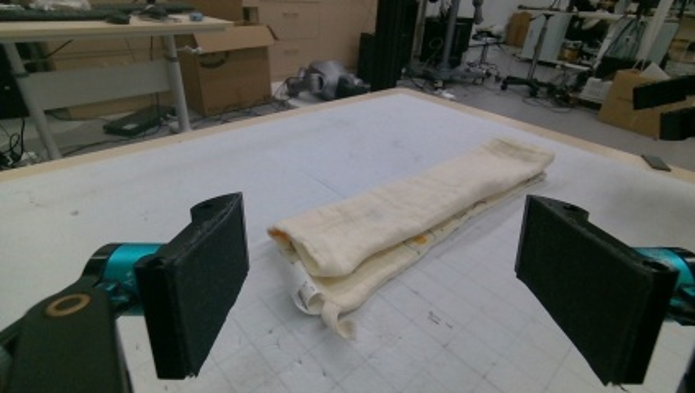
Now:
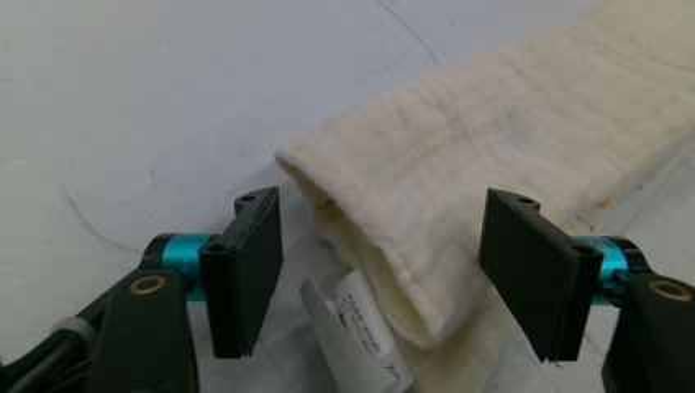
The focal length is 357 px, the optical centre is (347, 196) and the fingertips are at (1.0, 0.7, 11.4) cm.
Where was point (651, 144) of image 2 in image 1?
[434, 212]
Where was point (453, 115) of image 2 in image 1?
[344, 212]
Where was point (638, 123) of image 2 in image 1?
[429, 206]
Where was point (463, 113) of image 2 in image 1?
[349, 212]
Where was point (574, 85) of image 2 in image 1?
[403, 198]
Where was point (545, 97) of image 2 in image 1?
[389, 203]
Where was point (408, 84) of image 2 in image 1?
[324, 203]
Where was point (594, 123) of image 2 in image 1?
[410, 208]
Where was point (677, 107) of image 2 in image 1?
[446, 198]
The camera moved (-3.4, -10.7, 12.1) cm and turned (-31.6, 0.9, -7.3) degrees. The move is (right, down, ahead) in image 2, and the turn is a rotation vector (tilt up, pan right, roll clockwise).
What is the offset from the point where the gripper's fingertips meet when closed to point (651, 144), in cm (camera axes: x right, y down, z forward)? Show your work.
Match in image 1: (434, 212)
Lens distortion: small
With the camera's turn undone = (434, 212) rotated by (31.6, -0.9, 7.3) degrees = (450, 12)
Shift in x = 450 − 651 = -201 px
Pixels from centre = 450 − 347 = 103 px
Depth = (focal length × move right − pixels from centre × move ahead) ÷ shift = (357 × (-3.4) − 103 × 12.1) ÷ (-201) = (-1213.8 − 1246.3) ÷ (-201) = -2460.1 ÷ (-201) = 12.2 cm
Right of the camera = (x − centre x) × depth ÷ focal length = (651 − 347) × 12.2 ÷ 357 = 10.4 cm
Down from the camera = (y − centre y) × depth ÷ focal length = (144 − 196) × 12.2 ÷ 357 = -1.8 cm
From the fingertips = (right, down, depth) − fingertips = (10.4, -1.8, 12.2) − (1.0, 0.7, 11.4) = (9.4, -2.5, 0.8) cm
Would closing now pinch that exact spot? no
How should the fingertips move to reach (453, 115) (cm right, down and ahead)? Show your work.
Match in image 1: (344, 212)
Lens distortion: small
With the camera's turn undone = (344, 212) rotated by (31.6, -0.9, 7.3) degrees = (349, -3)
Shift in y = -3 − 115 = -118 px
Pixels from centre = -3 − 196 = -199 px
Depth = (focal length × move down − pixels from centre × move ahead) ÷ shift = (357 × (-10.7) − (-199) × 12.1) ÷ (-118) = (-3819.9 − (-2407.9)) ÷ (-118) = -1412 ÷ (-118) = 12.0 cm
Right of the camera = (x − centre x) × depth ÷ focal length = (453 − 347) × 12.0 ÷ 357 = 3.6 cm
Down from the camera = (y − centre y) × depth ÷ focal length = (115 − 196) × 12.0 ÷ 357 = -2.7 cm
From the fingertips = (right, down, depth) − fingertips = (3.6, -2.7, 12.0) − (1.0, 0.7, 11.4) = (2.6, -3.4, 0.6) cm
Would closing now pinch that exact spot? no
